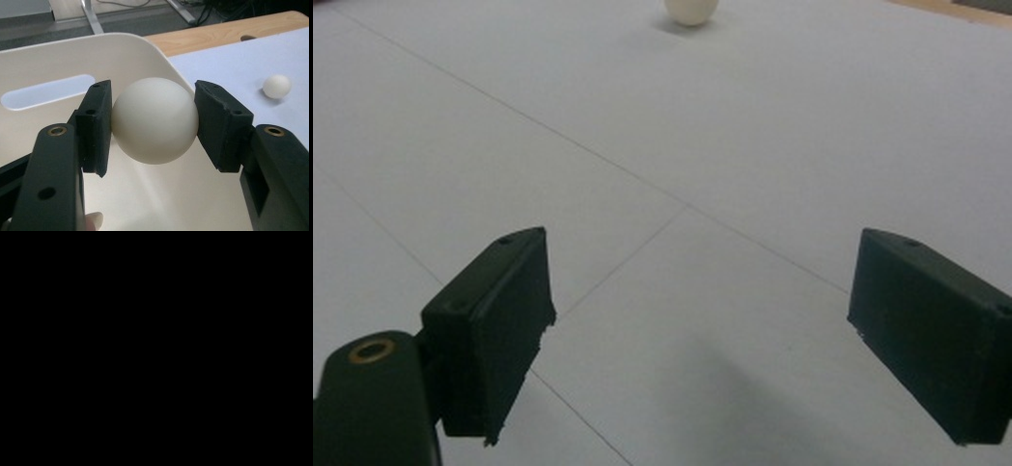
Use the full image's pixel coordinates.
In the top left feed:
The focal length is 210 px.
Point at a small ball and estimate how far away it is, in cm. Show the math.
Location: (276, 86)
Edges: (270, 98), (282, 75)
Apparent size = √((282 - 270)² + (98 - 75)²) = 26 px
True size ≈ 4.0 cm
Depth = focal length × true size / apparent size = 210 × 4.0 / 26 = 32.3 cm
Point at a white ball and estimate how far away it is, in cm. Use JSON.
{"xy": [154, 119], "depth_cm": 10.0}
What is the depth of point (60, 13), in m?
1.713
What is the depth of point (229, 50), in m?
0.429
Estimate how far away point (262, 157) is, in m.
0.069
